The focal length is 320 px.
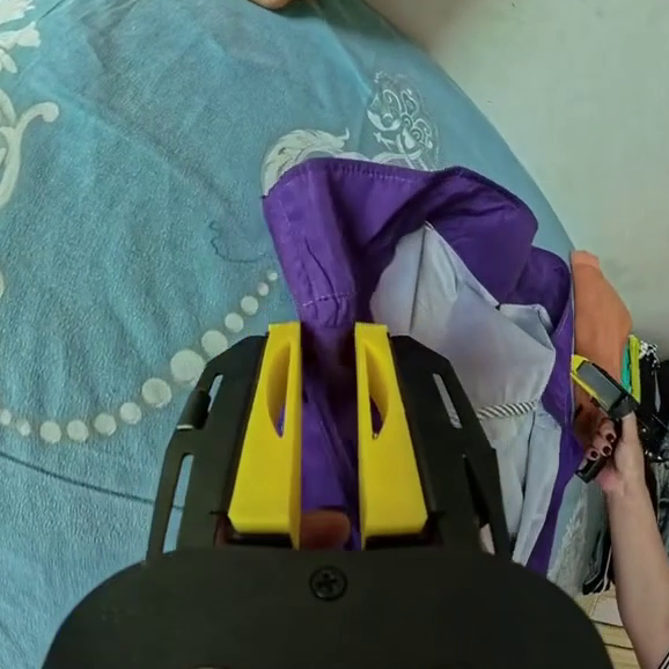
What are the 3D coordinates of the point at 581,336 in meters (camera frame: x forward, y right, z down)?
(0.535, 0.488, 0.001)

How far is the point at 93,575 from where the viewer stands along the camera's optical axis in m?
0.120

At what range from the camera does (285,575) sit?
47 millimetres

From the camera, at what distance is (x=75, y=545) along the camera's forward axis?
119mm

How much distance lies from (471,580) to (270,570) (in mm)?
36

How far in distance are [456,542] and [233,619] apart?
46 millimetres

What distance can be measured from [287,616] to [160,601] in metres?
0.023

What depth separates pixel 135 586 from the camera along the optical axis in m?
0.042

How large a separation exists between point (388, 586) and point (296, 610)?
0.053 ft

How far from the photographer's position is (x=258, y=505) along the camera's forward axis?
64 mm

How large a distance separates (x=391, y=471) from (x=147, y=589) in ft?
0.190

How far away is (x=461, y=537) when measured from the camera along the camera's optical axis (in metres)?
0.058

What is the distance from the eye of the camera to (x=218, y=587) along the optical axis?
0.145ft

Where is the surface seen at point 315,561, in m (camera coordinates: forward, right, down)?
(0.049, -0.003, 0.040)

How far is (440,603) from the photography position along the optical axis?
42 millimetres

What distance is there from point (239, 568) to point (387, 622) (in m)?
0.027

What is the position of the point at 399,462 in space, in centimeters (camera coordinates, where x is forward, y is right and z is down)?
(7.4, 1.6, 3.1)

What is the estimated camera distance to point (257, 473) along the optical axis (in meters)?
0.070
